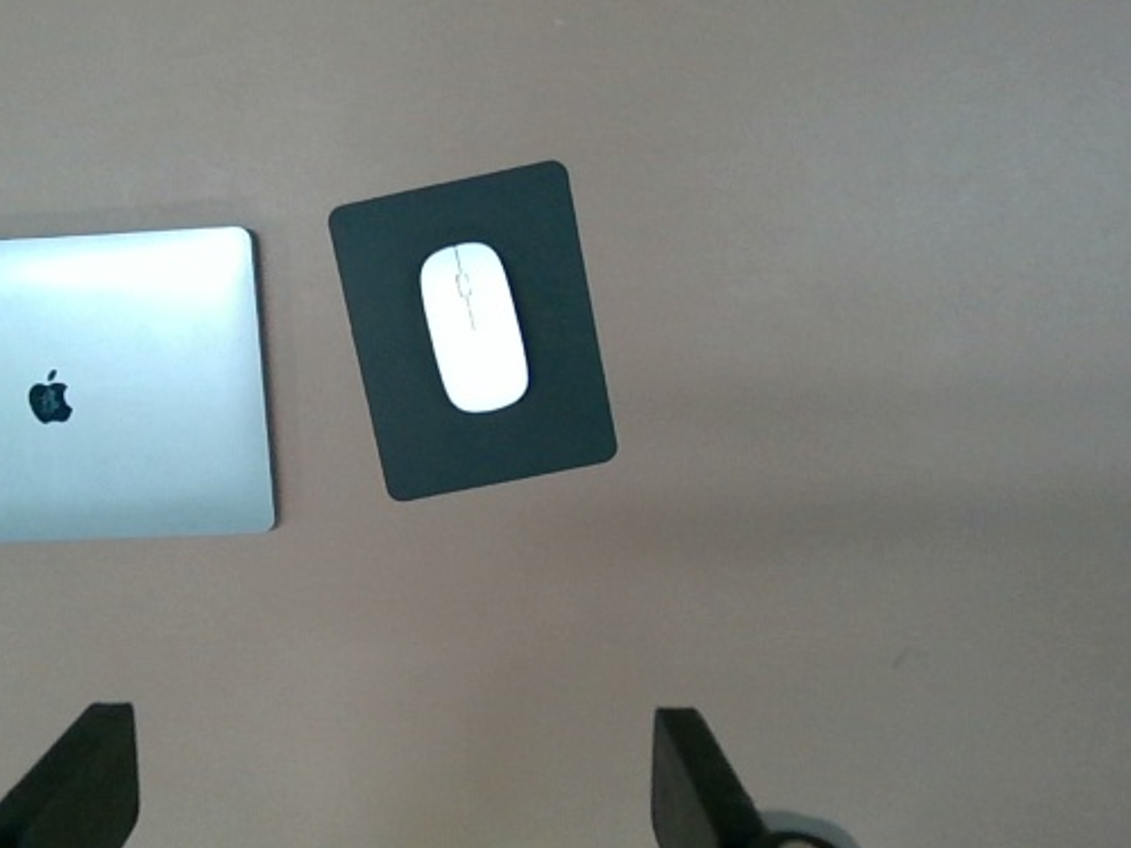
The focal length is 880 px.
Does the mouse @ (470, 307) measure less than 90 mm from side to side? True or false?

True

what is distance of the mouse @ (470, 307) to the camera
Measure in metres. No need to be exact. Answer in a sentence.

The camera is separated from the mouse @ (470, 307) by 0.58 m.

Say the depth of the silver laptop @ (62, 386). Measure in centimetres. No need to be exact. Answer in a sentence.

In camera coordinates, the silver laptop @ (62, 386) has a depth of 61 cm.

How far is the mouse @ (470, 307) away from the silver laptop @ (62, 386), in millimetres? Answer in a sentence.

The 3D distance between the mouse @ (470, 307) and the silver laptop @ (62, 386) comes to 289 mm.

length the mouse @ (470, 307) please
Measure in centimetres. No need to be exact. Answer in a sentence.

The maximum extent of the mouse @ (470, 307) is roughly 11 cm.

